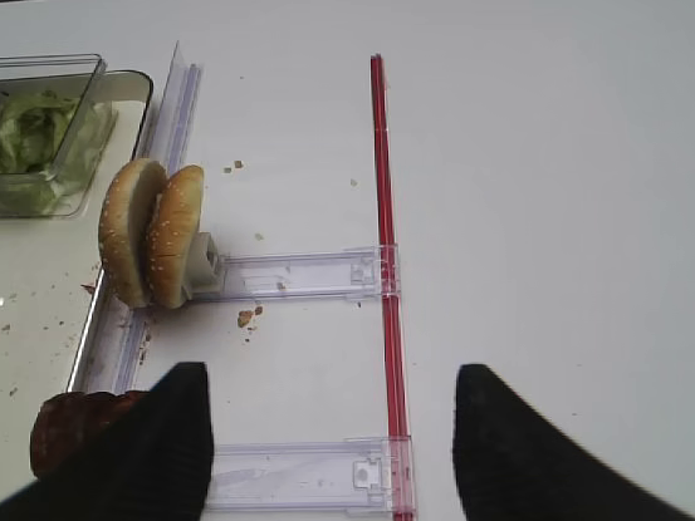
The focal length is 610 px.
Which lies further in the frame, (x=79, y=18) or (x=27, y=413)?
(x=79, y=18)

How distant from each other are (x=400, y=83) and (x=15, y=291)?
32.7 cm

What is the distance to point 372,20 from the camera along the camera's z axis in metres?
0.556

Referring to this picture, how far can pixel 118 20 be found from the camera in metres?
0.591

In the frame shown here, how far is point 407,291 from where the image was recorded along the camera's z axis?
38.8cm

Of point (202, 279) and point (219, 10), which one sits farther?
point (219, 10)

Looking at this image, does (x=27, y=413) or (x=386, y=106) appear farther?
(x=386, y=106)

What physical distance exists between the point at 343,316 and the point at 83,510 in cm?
31.3

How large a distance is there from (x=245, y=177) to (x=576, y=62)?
0.286 metres

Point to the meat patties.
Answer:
(77, 422)

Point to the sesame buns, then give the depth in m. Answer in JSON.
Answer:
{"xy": [156, 236], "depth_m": 0.331}

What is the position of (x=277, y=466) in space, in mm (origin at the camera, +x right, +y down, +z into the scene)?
(-38, 111, 334)

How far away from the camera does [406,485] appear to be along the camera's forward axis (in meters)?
0.323

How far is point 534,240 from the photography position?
1.326 feet

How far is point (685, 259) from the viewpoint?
0.389 metres

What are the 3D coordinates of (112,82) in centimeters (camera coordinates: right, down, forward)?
(-19.3, -14.7, 49.9)

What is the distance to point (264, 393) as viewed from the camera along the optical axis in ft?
1.173

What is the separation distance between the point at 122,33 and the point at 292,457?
444mm

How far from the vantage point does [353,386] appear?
1.170 feet
